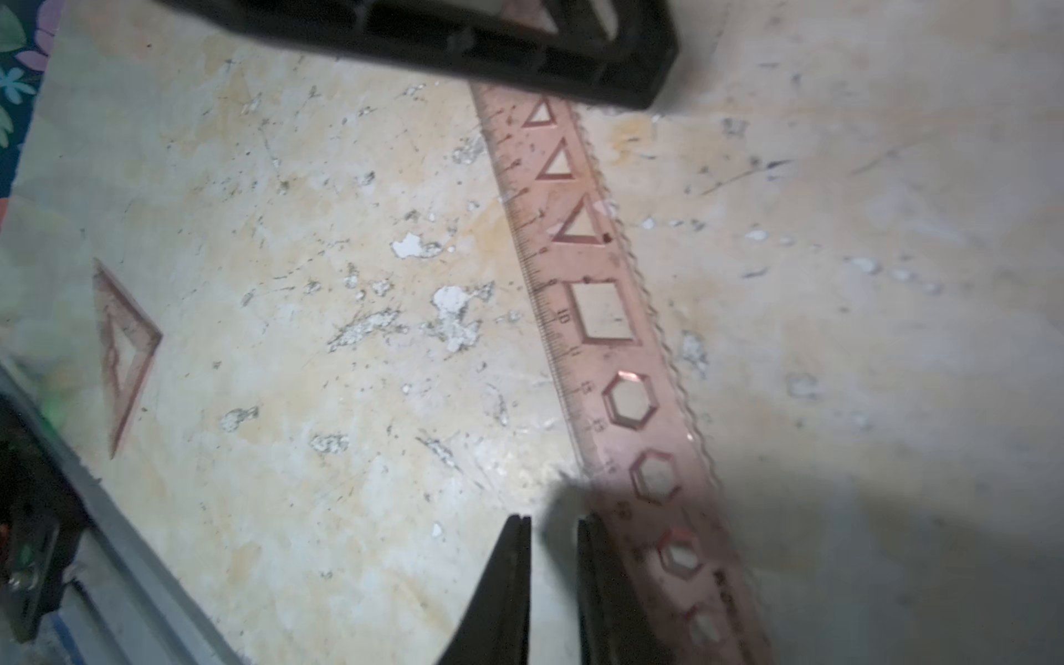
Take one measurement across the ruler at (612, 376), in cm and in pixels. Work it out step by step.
Real span ≈ 3.1 cm
Endpoints: (560, 394), (667, 358)
Span in the image = √((667 - 560)² + (394 - 358)²) = 113 px
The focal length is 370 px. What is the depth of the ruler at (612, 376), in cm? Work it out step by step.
Distance from the camera = focal length × real span / span in the image = 370 × 3.1 / 113 = 10.2 cm
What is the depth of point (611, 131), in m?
0.109
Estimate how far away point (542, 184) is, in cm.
11.6
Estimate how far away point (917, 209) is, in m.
0.079
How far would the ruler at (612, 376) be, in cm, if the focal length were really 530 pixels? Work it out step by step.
Distance from the camera = focal length × real span / span in the image = 530 × 3.1 / 113 = 14.5 cm
